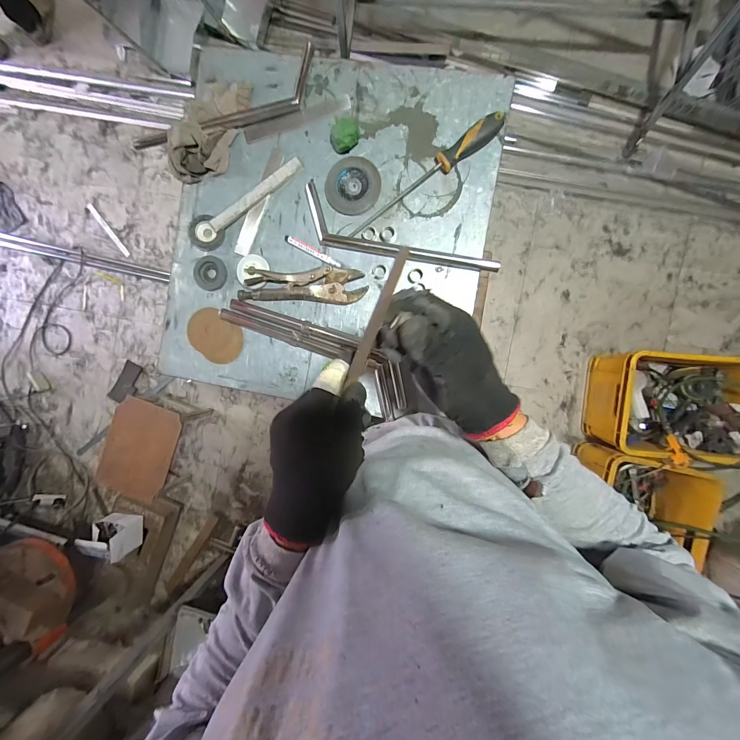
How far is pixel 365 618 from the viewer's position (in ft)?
0.659

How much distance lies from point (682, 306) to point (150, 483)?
2329 mm

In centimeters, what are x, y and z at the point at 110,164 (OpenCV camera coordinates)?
(-123.0, -97.3, 151.1)

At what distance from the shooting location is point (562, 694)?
145mm

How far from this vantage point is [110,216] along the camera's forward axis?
157.2 cm

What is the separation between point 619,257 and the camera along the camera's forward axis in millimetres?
1357

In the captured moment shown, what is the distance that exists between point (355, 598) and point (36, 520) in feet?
7.374

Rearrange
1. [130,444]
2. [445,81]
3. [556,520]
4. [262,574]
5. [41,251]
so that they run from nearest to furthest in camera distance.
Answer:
1. [262,574]
2. [556,520]
3. [445,81]
4. [130,444]
5. [41,251]

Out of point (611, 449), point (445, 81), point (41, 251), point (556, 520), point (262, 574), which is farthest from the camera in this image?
point (41, 251)

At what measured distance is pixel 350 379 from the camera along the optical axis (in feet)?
1.013

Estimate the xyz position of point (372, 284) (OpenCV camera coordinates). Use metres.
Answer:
(0.004, -0.150, 0.556)

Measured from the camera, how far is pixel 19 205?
162.7 centimetres

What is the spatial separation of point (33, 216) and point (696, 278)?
312.5 cm

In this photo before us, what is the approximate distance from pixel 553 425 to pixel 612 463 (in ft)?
0.882

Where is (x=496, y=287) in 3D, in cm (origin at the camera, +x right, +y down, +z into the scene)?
(57.3, -37.2, 144.1)

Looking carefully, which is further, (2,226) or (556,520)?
(2,226)

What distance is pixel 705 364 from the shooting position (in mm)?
1266

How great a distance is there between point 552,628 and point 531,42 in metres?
2.315

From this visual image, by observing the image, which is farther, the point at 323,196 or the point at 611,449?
the point at 611,449

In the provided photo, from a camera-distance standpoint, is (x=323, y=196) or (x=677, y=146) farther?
(x=677, y=146)

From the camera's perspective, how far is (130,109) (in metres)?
1.575

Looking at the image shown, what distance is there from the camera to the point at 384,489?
31.6 centimetres

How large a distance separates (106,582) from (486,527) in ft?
6.621
